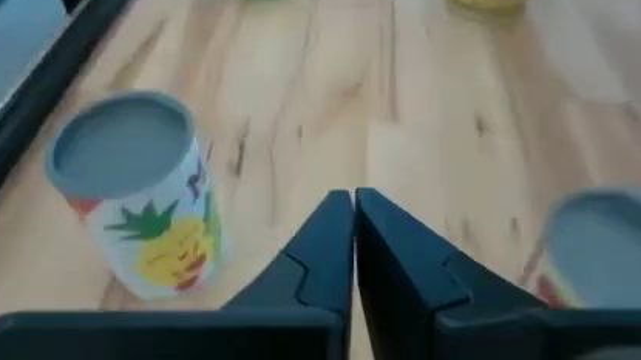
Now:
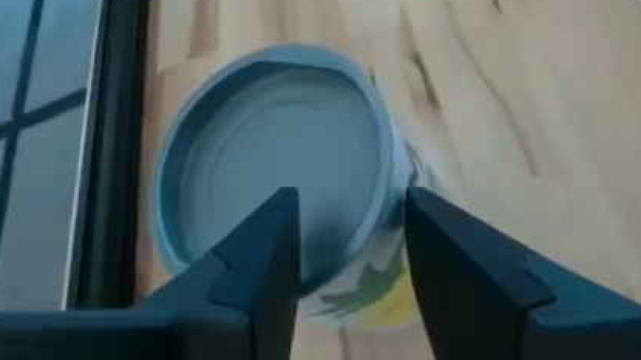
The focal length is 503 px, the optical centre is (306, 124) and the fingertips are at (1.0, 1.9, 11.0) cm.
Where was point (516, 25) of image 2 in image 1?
[304, 151]
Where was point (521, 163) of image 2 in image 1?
[267, 220]
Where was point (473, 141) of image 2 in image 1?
[248, 201]
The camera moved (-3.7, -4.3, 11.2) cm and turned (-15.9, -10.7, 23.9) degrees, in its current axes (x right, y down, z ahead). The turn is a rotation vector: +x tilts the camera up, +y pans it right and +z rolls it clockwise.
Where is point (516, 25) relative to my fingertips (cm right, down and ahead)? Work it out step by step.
Match in image 1: (304, 151)
Lens distortion: small
Corrected for the turn = (304, 151) rotated by (15.9, 10.7, -23.9) degrees = (380, -9)
Disparity in x = 380 - 516 = -136 px
Pixels from centre = 380 - 306 = 74 px
Depth = (focal length * move right - pixels from centre * move ahead) / disparity = (503 * (-3.7) - 74 * 11.2) / (-136) = (-1861.1 - 828.8) / (-136) = -2689.9 / (-136) = 19.8 cm
Right of the camera = (x - centre x) * depth / focal length = (516 - 306) * 19.8 / 503 = 8.3 cm
Down from the camera = (y - centre y) * depth / focal length = (25 - 124) * 19.8 / 503 = -3.9 cm
From the fingertips = (right, down, depth) - fingertips = (8.3, -3.9, 19.8) - (1.0, 1.9, 11.0) = (7.3, -5.8, 8.8) cm
Would closing now pinch that exact spot? no
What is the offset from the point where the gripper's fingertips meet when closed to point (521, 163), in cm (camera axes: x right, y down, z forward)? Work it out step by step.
Match in image 1: (267, 220)
Lens distortion: small
Corrected for the turn = (267, 220) rotated by (15.9, 10.7, -23.9) degrees = (372, 71)
Disparity in x = 372 - 521 = -149 px
Pixels from centre = 372 - 306 = 66 px
Depth = (focal length * move right - pixels from centre * move ahead) / disparity = (503 * (-3.7) - 66 * 11.2) / (-149) = (-1861.1 - 739.2) / (-149) = -2600.3 / (-149) = 17.5 cm
Right of the camera = (x - centre x) * depth / focal length = (521 - 306) * 17.5 / 503 = 7.5 cm
Down from the camera = (y - centre y) * depth / focal length = (163 - 124) * 17.5 / 503 = 1.4 cm
From the fingertips = (right, down, depth) - fingertips = (7.5, 1.4, 17.5) - (1.0, 1.9, 11.0) = (6.5, -0.5, 6.5) cm
Would closing now pinch that exact spot? no
